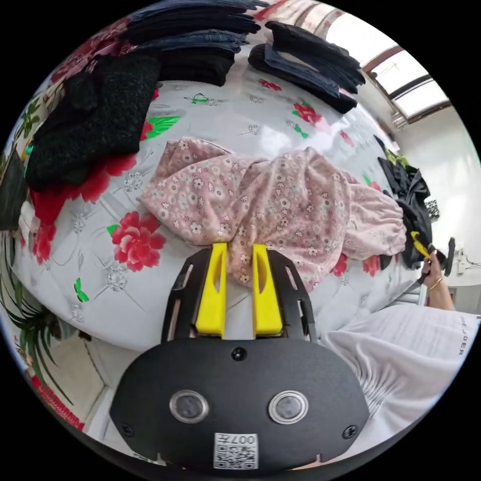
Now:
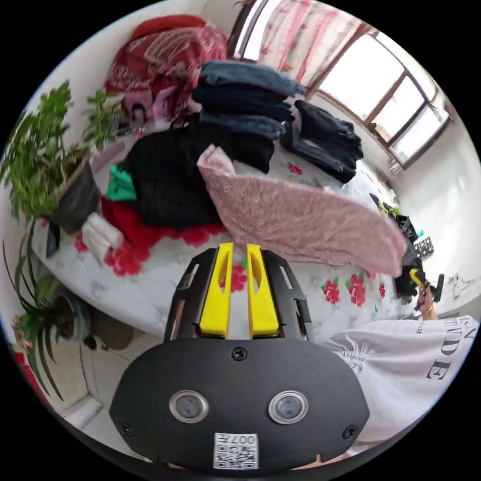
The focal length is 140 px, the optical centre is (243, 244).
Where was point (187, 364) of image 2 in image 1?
on the gripper
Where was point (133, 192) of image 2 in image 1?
out of view
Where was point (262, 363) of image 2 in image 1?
on the gripper
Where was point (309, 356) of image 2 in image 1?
on the gripper
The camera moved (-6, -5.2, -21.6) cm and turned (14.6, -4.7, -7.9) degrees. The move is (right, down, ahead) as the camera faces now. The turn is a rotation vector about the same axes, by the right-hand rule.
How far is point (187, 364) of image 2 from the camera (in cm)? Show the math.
Same point in image 1: it moves with the camera, so can't triangulate
Depth by eye: about 4.0 cm
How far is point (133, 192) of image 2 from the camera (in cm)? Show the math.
Same point in image 1: out of view, so can't triangulate
Depth by eye: about 26.3 cm
